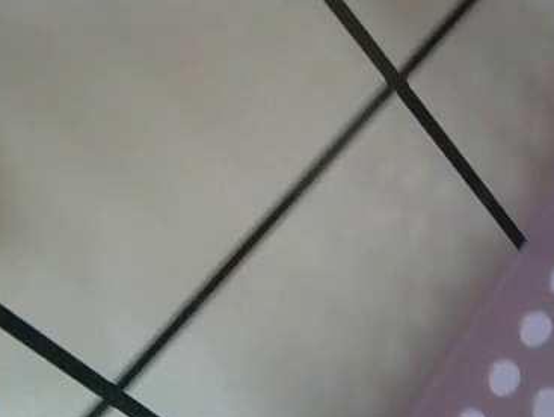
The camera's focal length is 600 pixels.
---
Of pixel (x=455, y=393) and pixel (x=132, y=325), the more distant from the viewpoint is pixel (x=455, y=393).
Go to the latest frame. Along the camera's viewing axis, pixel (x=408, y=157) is 0.15 m out.
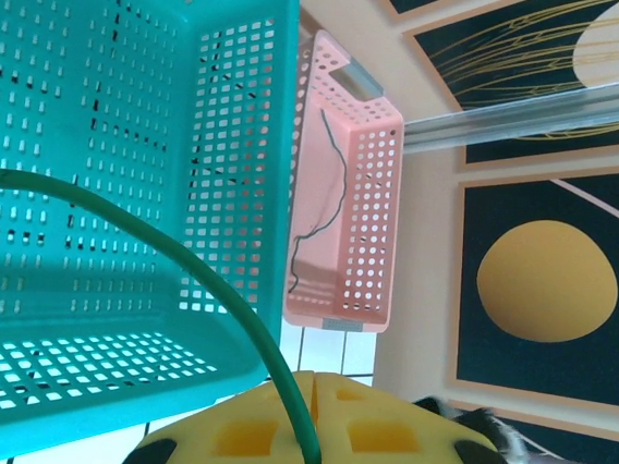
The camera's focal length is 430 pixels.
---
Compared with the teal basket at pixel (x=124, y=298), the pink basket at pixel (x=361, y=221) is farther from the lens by 0.25 m.
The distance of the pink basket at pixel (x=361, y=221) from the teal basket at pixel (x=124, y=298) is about 0.34 m.
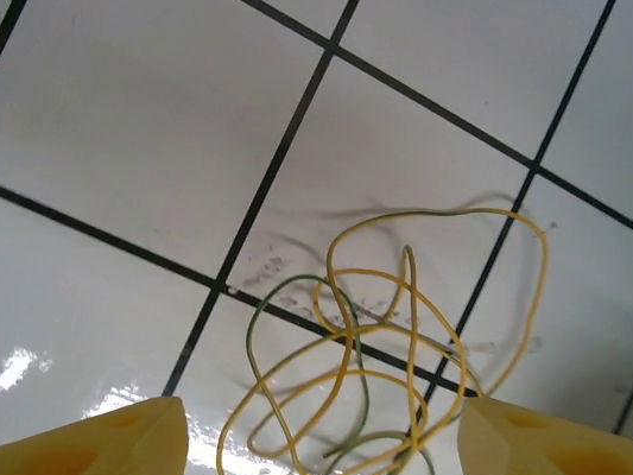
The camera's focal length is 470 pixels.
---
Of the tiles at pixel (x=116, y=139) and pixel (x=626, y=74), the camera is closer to the tiles at pixel (x=116, y=139).
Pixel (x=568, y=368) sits 0.21 m from the camera.
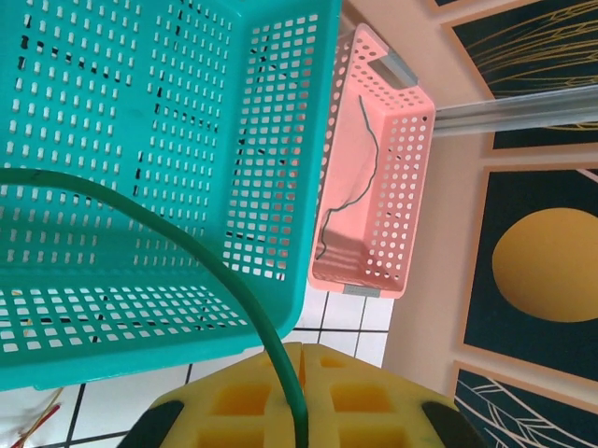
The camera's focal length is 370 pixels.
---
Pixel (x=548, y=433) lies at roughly 0.53 m from the camera.
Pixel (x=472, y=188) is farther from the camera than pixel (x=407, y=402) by 0.61 m.
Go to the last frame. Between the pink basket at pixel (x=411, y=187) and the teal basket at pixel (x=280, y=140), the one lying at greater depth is the pink basket.
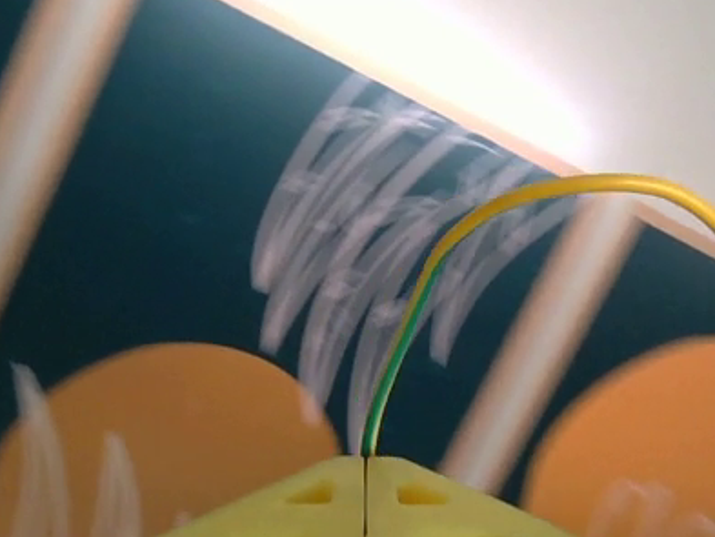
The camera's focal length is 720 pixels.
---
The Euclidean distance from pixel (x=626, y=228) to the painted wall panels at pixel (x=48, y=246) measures 0.37 m.
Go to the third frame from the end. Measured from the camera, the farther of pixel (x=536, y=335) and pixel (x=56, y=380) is pixel (x=536, y=335).
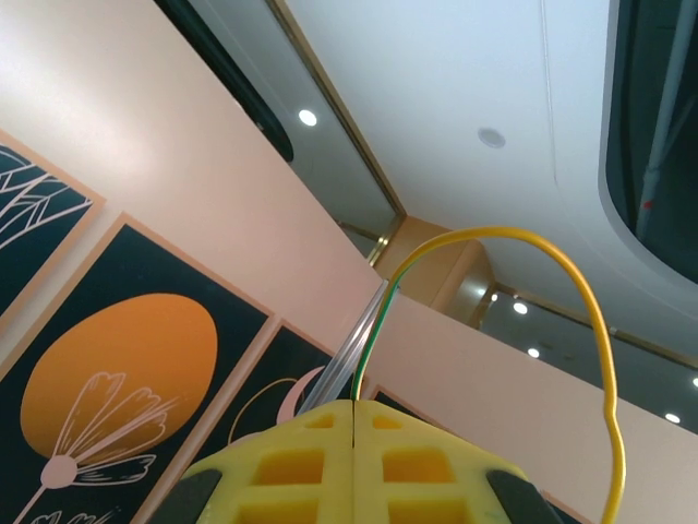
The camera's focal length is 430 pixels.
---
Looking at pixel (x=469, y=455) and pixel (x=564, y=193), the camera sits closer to pixel (x=469, y=455).
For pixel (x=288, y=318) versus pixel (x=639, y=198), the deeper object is pixel (x=639, y=198).
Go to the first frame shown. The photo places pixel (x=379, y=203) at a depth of 0.15 m.
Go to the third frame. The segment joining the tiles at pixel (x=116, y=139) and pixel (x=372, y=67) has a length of 0.10 m.
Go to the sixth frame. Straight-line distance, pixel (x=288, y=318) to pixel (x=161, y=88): 0.44 m.
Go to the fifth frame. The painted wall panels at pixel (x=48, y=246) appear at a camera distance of 0.42 m.
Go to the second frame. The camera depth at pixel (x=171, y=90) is 0.38 m.
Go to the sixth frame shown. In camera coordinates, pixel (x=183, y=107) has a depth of 0.51 m.
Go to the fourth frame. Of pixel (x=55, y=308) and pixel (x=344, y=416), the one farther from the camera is pixel (x=55, y=308).
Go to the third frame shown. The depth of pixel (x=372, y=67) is 0.18 m.
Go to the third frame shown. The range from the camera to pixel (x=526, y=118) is 0.20 m.
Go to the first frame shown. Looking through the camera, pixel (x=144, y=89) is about 0.13 m away.
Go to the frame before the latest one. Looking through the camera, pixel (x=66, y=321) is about 0.43 m away.
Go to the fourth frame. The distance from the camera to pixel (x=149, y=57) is 0.32 m.
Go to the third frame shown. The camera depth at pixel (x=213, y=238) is 0.17 m.
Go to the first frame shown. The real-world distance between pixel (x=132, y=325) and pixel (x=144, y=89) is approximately 0.05 m.
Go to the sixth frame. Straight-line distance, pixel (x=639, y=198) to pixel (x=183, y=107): 2.38 m.
